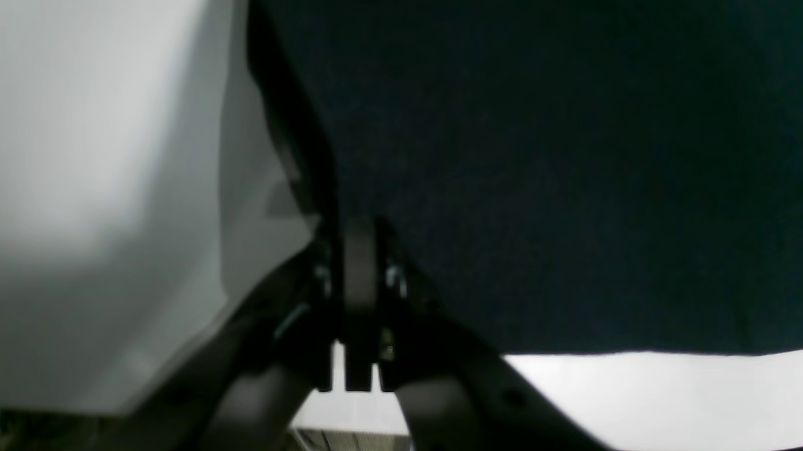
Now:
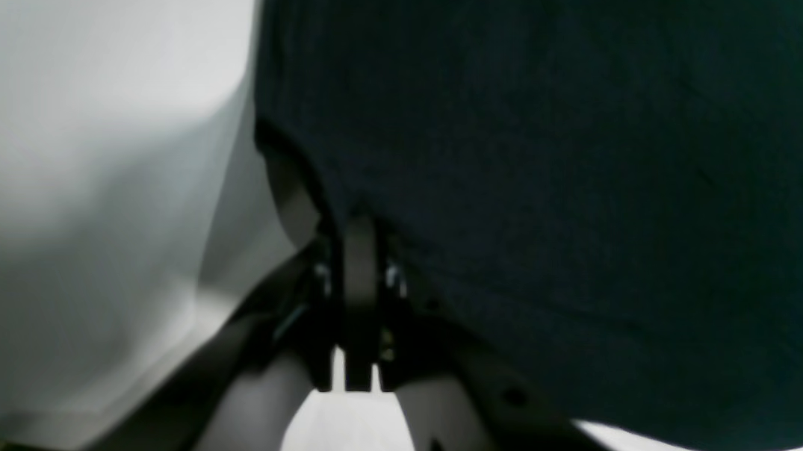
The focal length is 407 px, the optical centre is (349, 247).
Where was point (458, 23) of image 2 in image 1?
out of view
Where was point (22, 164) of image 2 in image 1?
out of view
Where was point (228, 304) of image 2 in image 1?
[240, 227]
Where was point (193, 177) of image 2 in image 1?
[183, 77]
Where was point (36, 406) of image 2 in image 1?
[22, 365]
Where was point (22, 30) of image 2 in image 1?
out of view
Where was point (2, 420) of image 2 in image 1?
out of view
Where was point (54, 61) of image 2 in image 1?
out of view
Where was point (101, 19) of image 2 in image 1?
out of view
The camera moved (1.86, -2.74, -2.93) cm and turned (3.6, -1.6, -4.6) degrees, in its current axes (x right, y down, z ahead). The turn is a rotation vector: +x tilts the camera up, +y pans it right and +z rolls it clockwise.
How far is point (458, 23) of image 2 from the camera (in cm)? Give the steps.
Same point in image 1: out of view, so can't triangulate
Depth: about 16.2 cm
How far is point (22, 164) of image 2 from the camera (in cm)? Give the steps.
Same point in image 1: out of view, so can't triangulate
Depth: about 18.1 cm
